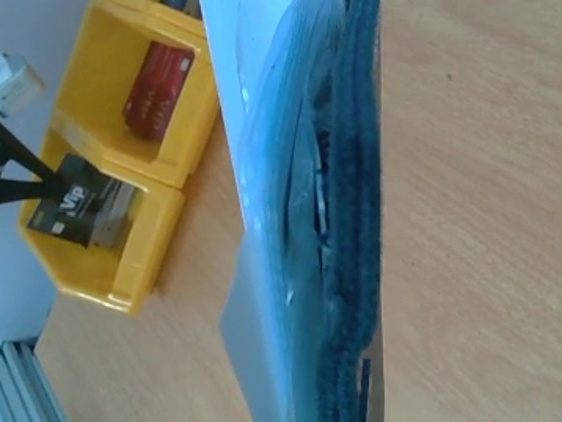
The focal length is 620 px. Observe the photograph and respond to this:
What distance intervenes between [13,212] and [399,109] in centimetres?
51.0

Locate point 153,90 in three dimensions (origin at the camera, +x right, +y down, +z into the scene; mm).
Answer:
(-125, -118, 626)

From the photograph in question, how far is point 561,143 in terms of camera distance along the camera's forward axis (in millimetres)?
320

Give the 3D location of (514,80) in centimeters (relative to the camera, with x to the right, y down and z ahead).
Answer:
(13.3, -7.4, 34.7)

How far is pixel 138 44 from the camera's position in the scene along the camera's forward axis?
2.095ft

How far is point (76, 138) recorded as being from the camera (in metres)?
0.572

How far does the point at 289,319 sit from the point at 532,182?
287 millimetres

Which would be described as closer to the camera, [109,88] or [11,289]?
[109,88]

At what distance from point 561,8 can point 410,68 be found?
10.0 centimetres

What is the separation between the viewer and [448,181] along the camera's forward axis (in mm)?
366

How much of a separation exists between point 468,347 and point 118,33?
1.518 feet

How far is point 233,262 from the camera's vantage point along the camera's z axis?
0.500m

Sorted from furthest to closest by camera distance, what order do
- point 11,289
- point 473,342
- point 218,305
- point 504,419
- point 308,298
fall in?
point 11,289, point 218,305, point 473,342, point 504,419, point 308,298

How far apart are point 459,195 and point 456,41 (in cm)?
9.9

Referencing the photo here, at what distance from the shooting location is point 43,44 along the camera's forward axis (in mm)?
668

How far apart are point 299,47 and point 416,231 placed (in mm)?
309

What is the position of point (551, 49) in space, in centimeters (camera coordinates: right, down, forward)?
(14.9, -8.9, 33.4)

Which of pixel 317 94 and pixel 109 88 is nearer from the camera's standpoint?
pixel 317 94

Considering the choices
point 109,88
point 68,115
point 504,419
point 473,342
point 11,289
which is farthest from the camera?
point 11,289

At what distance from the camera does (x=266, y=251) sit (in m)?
0.078

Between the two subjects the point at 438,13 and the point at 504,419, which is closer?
the point at 504,419

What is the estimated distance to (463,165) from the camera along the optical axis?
0.361 m

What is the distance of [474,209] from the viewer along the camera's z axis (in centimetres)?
35.0
